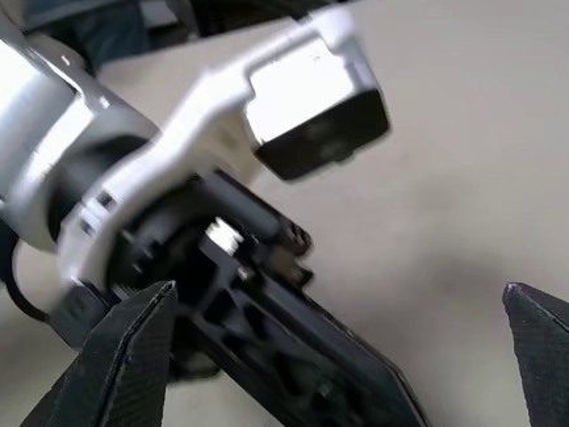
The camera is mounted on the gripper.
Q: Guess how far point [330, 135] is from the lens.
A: around 5.8 in
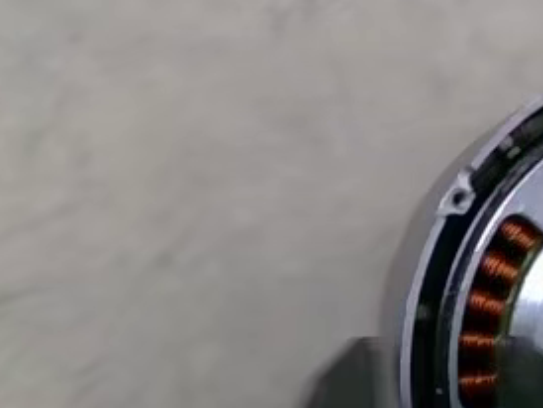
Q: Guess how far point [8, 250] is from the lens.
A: around 5.3 in
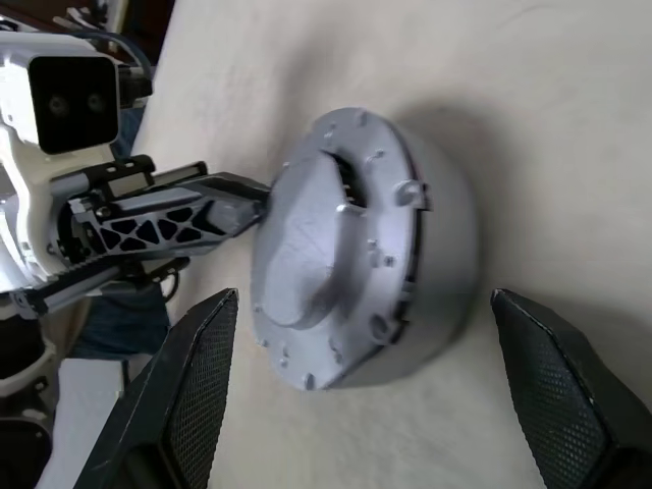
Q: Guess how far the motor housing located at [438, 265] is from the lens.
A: around 3.8 in
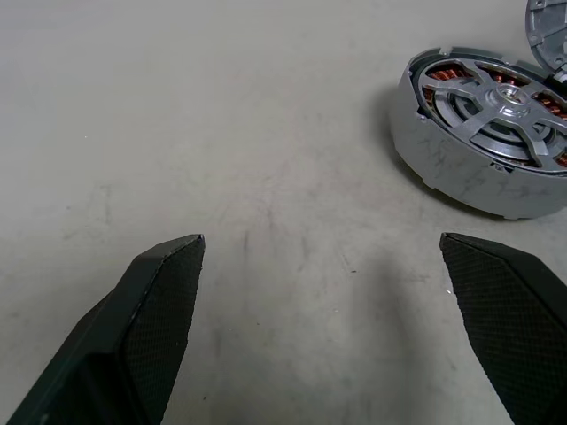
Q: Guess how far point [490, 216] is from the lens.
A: around 4.9 in
